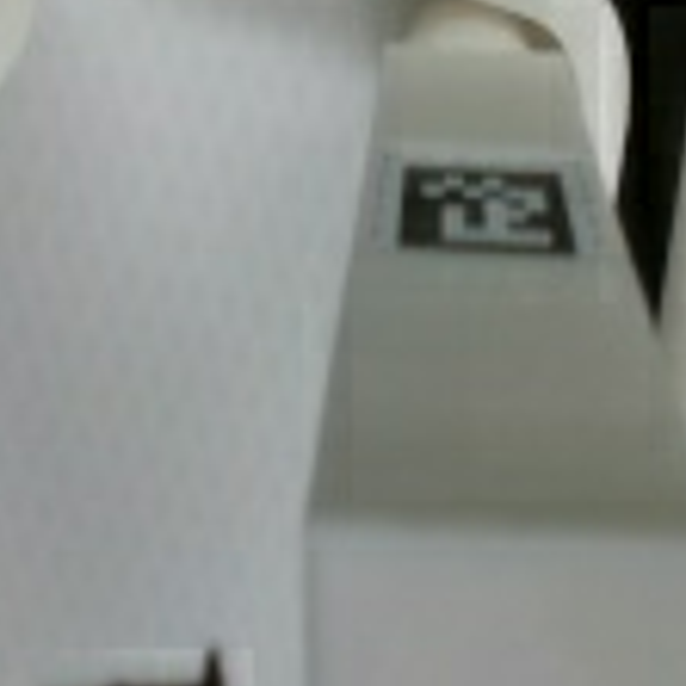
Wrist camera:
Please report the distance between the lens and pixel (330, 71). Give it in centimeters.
Somewhere near 20.3 cm.

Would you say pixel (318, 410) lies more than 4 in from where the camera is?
Yes

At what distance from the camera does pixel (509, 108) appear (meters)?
Pixel (509, 108) sits about 0.140 m away.

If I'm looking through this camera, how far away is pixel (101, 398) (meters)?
0.221 m or so.

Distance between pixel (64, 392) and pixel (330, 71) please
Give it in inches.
Approximately 2.8 in.

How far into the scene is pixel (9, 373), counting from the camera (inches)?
8.7 in from the camera.

